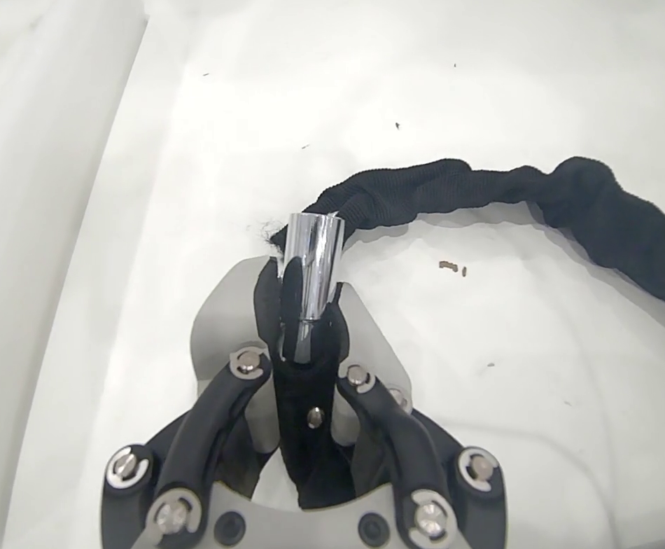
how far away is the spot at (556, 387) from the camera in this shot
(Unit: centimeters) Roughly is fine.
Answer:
Around 13 centimetres.
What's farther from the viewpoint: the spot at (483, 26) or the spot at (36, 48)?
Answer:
The spot at (483, 26).
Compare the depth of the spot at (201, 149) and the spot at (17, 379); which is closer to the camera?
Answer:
The spot at (17, 379).
